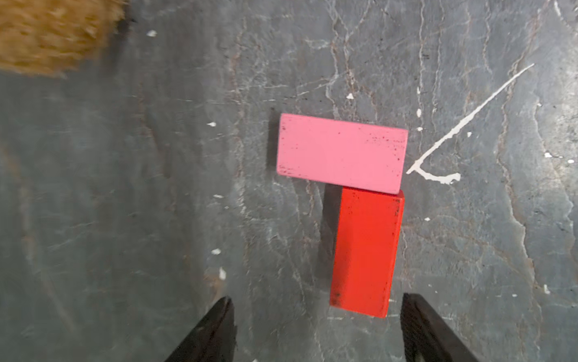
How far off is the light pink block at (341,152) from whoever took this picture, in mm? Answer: 125
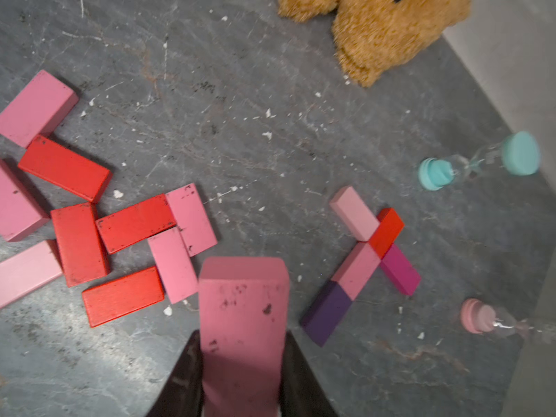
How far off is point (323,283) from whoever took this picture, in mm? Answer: 283
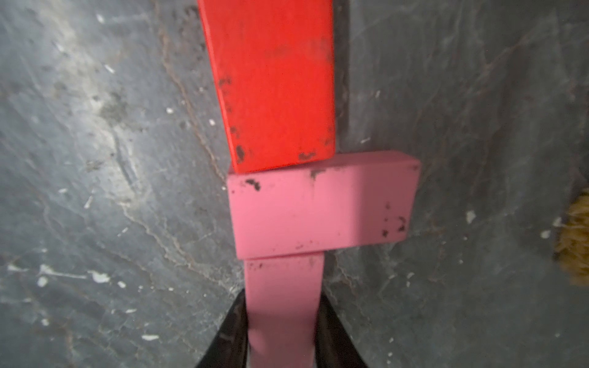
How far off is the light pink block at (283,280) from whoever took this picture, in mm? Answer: 71
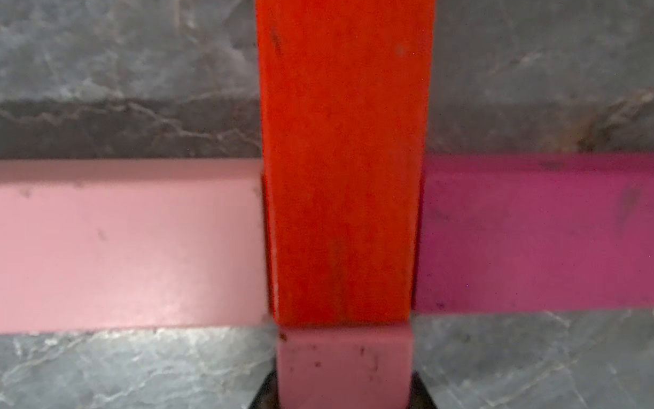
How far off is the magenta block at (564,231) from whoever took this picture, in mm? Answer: 67
